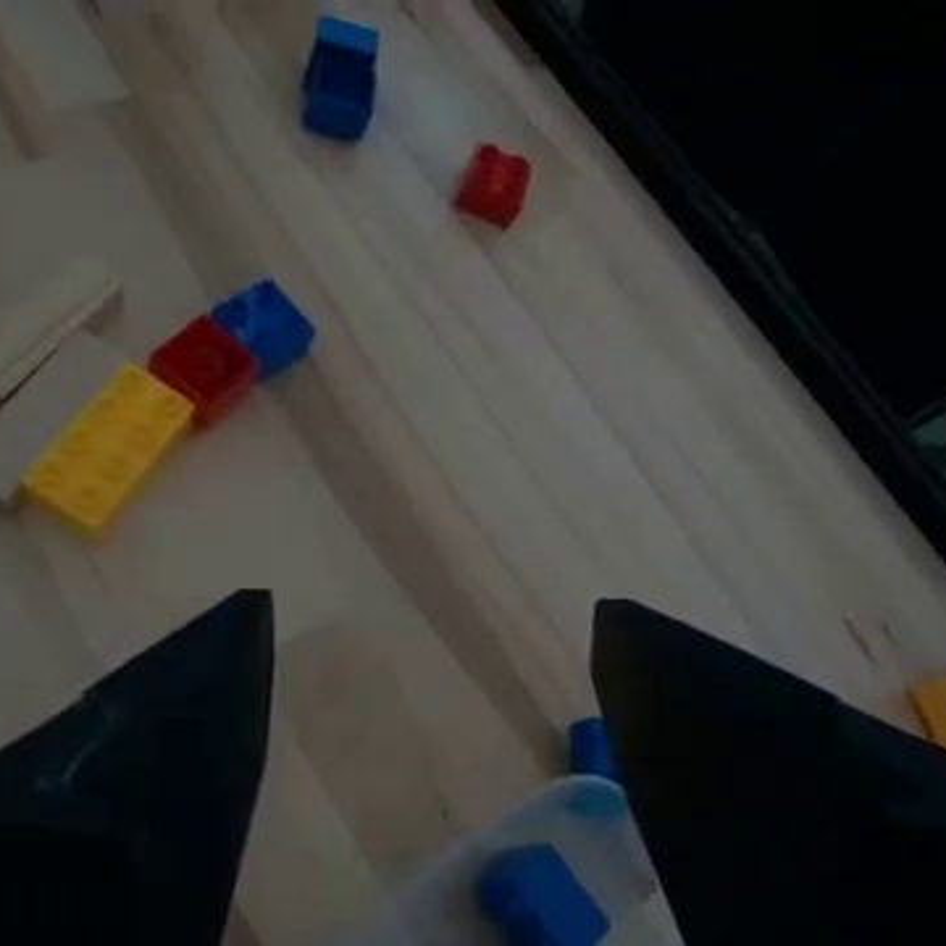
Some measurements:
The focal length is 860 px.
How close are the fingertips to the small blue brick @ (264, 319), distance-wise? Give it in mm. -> 266 mm.
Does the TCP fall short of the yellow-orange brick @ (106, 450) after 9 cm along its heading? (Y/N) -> Y.
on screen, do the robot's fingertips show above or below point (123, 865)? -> Above.
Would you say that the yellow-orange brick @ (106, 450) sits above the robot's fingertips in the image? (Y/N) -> Y.
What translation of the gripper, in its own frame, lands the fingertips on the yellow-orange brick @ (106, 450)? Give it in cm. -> Left by 10.4 cm, down by 4.4 cm, forward by 20.1 cm.
